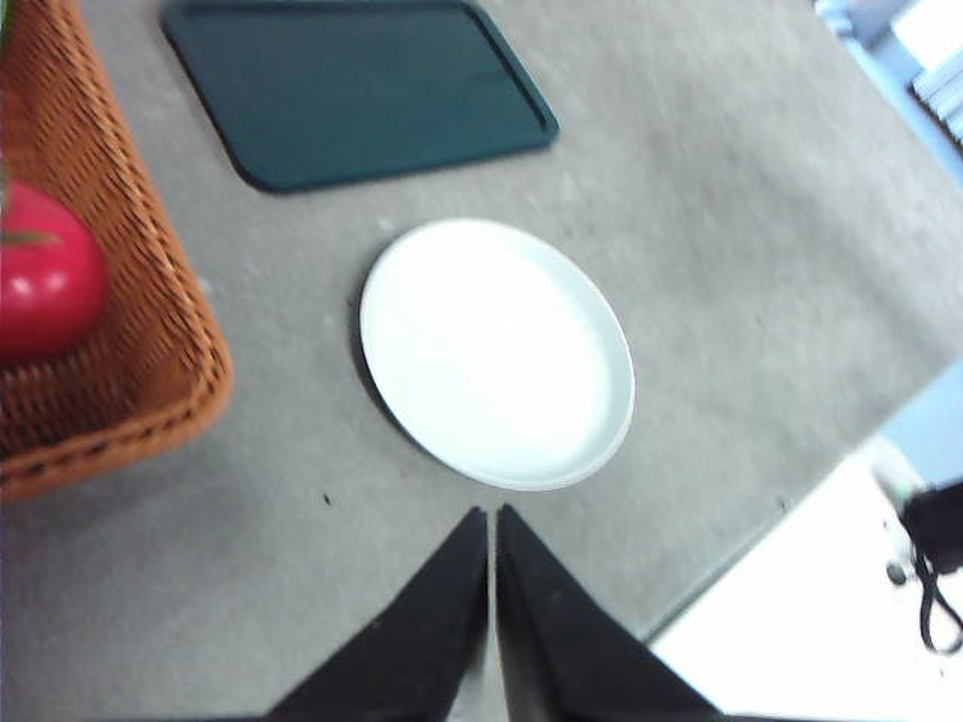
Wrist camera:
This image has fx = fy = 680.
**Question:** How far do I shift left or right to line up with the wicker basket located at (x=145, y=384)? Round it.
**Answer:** About 0.16 m left, I think.

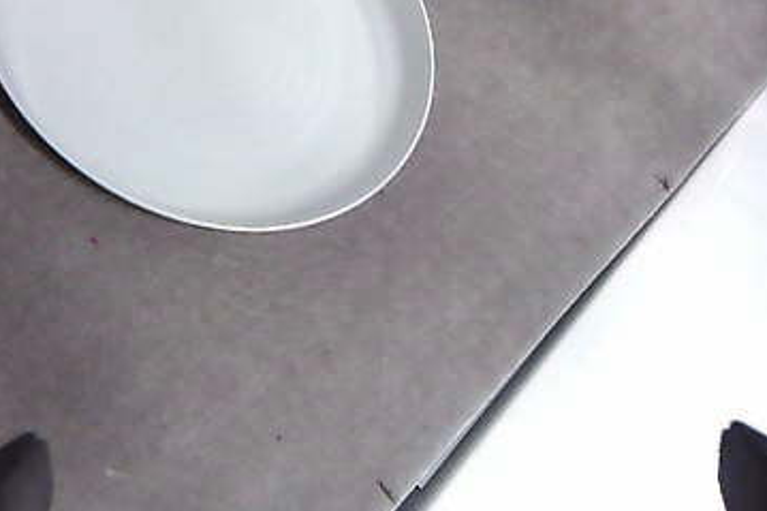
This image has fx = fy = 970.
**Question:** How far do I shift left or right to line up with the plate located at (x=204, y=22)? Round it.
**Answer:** About 0.08 m left, I think.

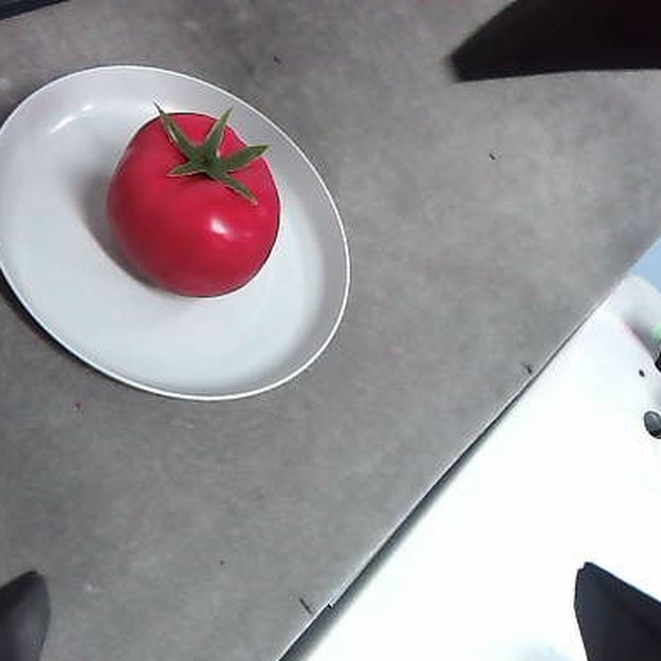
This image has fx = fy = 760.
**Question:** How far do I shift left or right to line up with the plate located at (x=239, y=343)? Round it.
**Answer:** About 0.04 m left, I think.

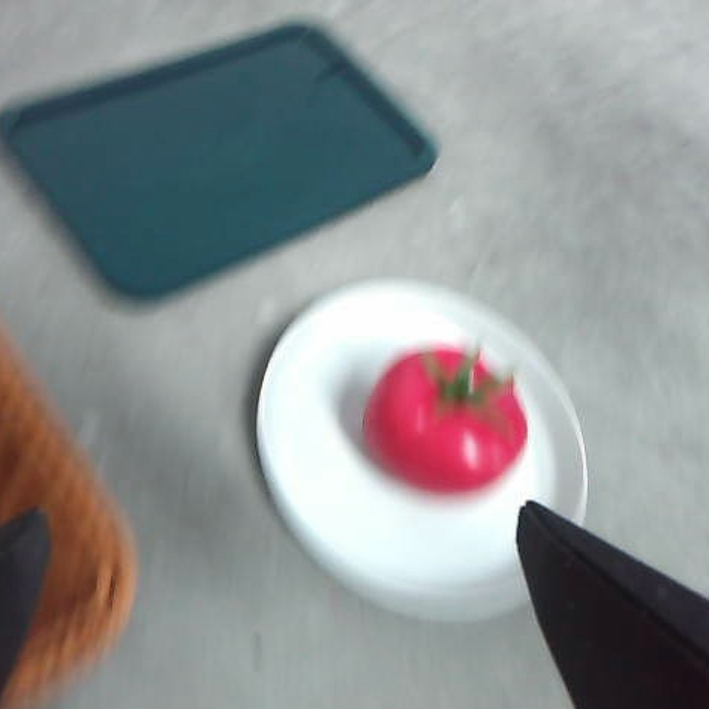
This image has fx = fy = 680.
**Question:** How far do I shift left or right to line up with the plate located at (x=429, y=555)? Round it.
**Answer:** About 0.07 m right, I think.

